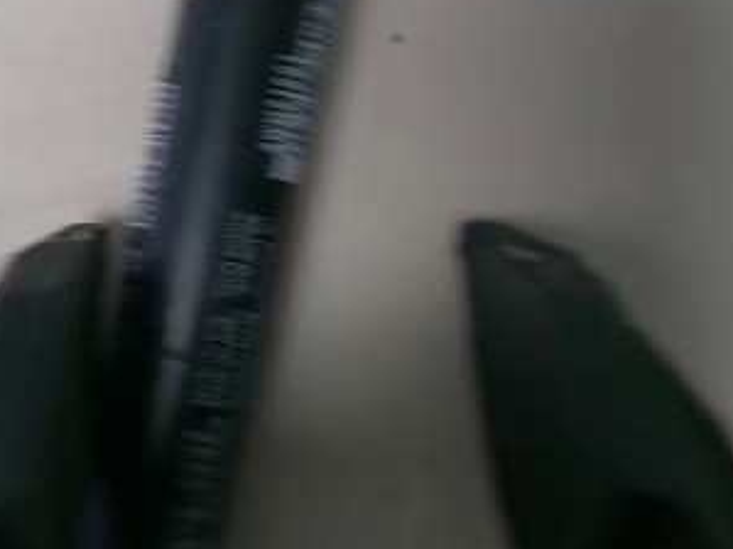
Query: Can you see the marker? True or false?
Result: True
